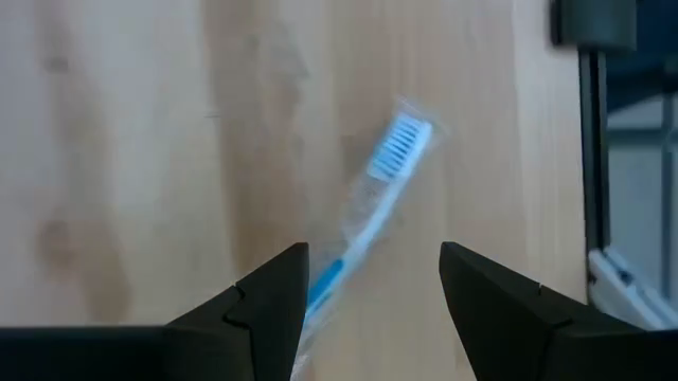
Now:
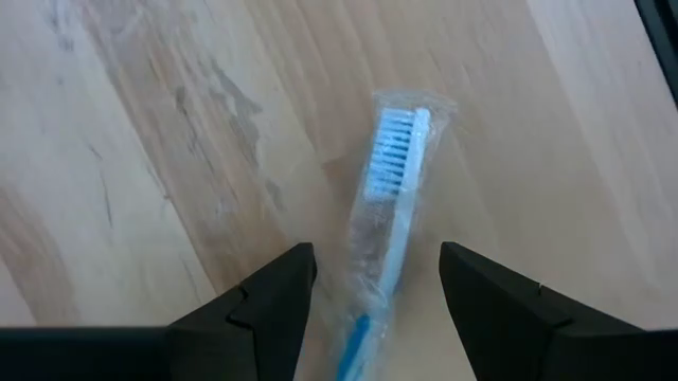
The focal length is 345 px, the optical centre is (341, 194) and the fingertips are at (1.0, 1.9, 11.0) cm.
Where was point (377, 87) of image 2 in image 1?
[400, 91]
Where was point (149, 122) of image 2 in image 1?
[222, 57]
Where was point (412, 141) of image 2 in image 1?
[415, 143]
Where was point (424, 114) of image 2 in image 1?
[427, 127]
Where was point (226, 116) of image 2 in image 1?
[281, 72]
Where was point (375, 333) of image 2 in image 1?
[345, 275]
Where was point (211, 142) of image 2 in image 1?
[263, 89]
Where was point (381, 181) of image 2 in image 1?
[384, 163]
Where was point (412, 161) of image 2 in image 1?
[411, 158]
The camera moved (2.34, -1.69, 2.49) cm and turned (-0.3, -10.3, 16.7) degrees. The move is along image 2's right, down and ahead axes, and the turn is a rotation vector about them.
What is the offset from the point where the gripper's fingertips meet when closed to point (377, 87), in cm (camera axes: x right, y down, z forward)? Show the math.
Same point in image 1: (400, 91)
Lens distortion: small
Corrected for the turn = (400, 91) rotated by (0.3, 10.3, -16.7) degrees = (431, 63)
Parallax in x = 431 - 377 = 54 px
Pixels from centre = 431 - 341 = 90 px
Depth = (focal length * move right - pixels from centre * move ahead) / parallax = (345 * 2.34 - 90 * 2.49) / 54 = (807.3 - 224.1) / 54 = 583.2 / 54 = 10.8 cm
Right of the camera = (x - centre x) * depth / focal length = (377 - 341) * 10.8 / 345 = 1.1 cm
Down from the camera = (y - centre y) * depth / focal length = (87 - 194) * 10.8 / 345 = -3.3 cm
From the fingertips = (right, down, depth) - fingertips = (1.1, -3.3, 10.8) - (1.0, 1.9, 11.0) = (0.1, -5.2, -0.2) cm
Between the fingers? no
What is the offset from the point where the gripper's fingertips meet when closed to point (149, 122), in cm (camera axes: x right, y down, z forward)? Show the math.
Same point in image 1: (222, 57)
Lens distortion: small
Corrected for the turn = (222, 57) rotated by (0.3, 10.3, -16.7) degrees = (255, 91)
Parallax in x = 255 - 149 = 106 px
Pixels from centre = 255 - 341 = -86 px
Depth = (focal length * move right - pixels from centre * move ahead) / parallax = (345 * 2.34 - (-86) * 2.49) / 106 = (807.3 - (-214.14)) / 106 = 1021.44 / 106 = 9.6 cm
Right of the camera = (x - centre x) * depth / focal length = (149 - 341) * 9.6 / 345 = -5.3 cm
Down from the camera = (y - centre y) * depth / focal length = (122 - 194) * 9.6 / 345 = -2.0 cm
From the fingertips = (right, down, depth) - fingertips = (-5.3, -2.0, 9.6) - (1.0, 1.9, 11.0) = (-6.3, -3.9, -1.4) cm
Between the fingers? no
